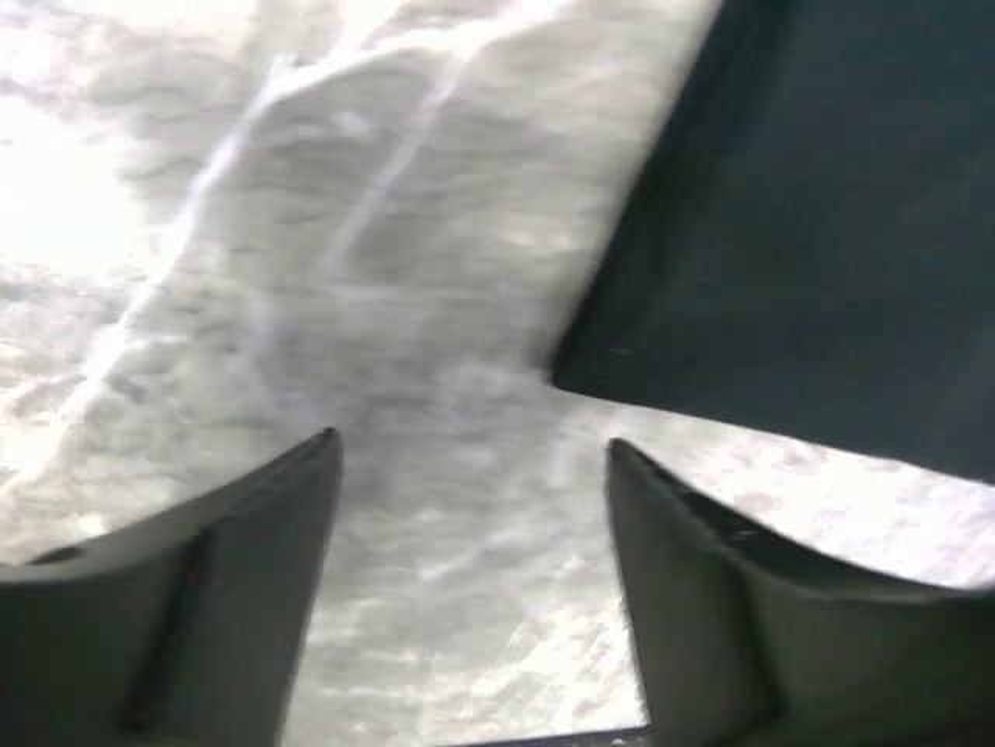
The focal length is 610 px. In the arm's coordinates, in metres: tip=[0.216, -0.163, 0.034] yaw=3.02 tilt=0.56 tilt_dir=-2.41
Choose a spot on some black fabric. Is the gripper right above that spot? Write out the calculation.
Black fabric: pixel (793, 284)
Spot straight below the gripper: (440, 402)
Gap right in the image: about 0.110 m
Gap up in the image: about 0.026 m
Image right, in the arm's axes = (cos(yaw), sin(yaw)) = (cos(3.02), sin(3.02)) = (-0.993, 0.121)
Image up, in the arm's axes = (-sin(yaw), cos(yaw)) = (-0.121, -0.993)
Move = gap right * image right + gap up * image up = 0.110 * (-0.993, 0.121) + 0.026 * (-0.121, -0.993) = (-0.112, -0.013) m
Goal = tip + move = (0.216, -0.163) + (-0.112, -0.013) = (0.104, -0.176) m
Length of the move = sqrt((-0.112)^2 + (-0.013)^2) = 0.113 m
Lined up (within 0.02 m)? 0.113 >= 0.02, so no
